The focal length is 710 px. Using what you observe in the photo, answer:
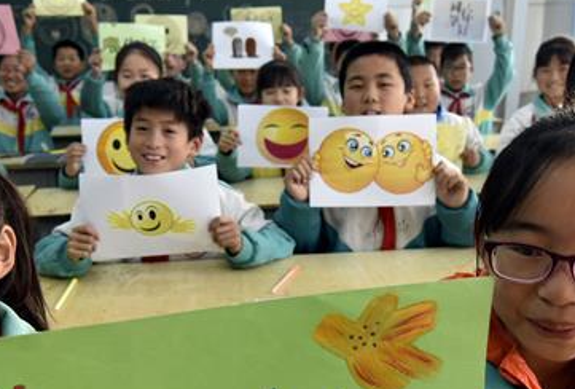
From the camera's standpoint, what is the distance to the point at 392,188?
2.10m

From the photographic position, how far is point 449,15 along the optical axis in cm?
444

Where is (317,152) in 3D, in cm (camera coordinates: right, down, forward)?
(10, -12, 215)

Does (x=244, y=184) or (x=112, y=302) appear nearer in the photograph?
(x=112, y=302)

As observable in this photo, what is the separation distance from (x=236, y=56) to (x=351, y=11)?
2.81 feet

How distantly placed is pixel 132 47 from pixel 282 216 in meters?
2.34

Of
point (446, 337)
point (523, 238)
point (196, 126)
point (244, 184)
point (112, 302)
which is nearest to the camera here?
point (446, 337)

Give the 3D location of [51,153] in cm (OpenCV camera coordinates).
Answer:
(-136, -21, 470)

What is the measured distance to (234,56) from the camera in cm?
449

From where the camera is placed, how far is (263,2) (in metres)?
7.40

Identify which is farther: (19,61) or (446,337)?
(19,61)

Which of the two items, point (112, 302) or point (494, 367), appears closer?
point (494, 367)

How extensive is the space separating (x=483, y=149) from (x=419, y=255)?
1.50 m

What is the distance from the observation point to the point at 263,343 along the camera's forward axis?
0.62m

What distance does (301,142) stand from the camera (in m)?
2.84

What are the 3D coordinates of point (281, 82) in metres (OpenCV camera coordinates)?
(-0.01, -0.55, 3.84)

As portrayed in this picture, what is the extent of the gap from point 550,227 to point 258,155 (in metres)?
2.13

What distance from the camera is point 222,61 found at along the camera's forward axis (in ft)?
14.8

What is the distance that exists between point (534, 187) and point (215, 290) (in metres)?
1.29

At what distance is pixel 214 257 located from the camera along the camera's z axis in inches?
88.6

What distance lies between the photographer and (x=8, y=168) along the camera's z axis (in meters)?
4.28

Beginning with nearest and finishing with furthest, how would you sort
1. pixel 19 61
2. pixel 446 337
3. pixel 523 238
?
pixel 446 337 < pixel 523 238 < pixel 19 61

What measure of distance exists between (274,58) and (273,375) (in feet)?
13.4
